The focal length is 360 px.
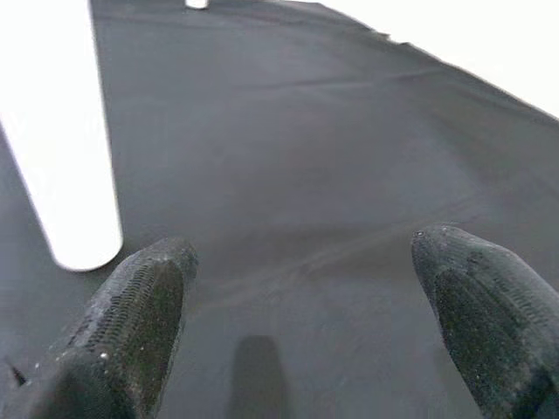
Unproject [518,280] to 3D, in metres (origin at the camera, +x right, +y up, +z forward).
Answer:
(0.044, -0.013, 0.066)

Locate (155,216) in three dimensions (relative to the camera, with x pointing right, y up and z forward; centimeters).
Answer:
(-7.4, -0.4, 20.8)

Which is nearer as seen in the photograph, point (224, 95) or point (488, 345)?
point (488, 345)

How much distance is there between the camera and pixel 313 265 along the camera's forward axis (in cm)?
20.2

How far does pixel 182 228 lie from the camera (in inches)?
8.07

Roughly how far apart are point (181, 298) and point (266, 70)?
0.387 metres

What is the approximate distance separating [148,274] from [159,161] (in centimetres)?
19.3

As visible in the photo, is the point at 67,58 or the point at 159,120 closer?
the point at 67,58

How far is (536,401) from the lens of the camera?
0.058 metres

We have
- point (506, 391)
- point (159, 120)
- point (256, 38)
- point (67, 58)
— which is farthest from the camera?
point (256, 38)

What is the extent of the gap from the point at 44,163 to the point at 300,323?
0.130 m

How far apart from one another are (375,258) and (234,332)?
0.316ft

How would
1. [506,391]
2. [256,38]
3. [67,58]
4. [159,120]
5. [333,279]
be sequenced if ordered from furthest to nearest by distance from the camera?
[256,38] → [159,120] → [333,279] → [67,58] → [506,391]

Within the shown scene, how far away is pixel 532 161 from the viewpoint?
13.81 inches

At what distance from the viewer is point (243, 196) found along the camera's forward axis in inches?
9.35

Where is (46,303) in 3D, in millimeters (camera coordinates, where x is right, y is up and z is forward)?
(-103, -41, 154)

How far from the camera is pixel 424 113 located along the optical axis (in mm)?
401

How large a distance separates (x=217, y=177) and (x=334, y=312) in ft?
0.407

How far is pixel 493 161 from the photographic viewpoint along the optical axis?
0.337 m

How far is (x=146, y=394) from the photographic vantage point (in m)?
0.067

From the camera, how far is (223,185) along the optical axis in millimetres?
243

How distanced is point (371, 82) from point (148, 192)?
0.336 m

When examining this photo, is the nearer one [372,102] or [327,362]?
[327,362]
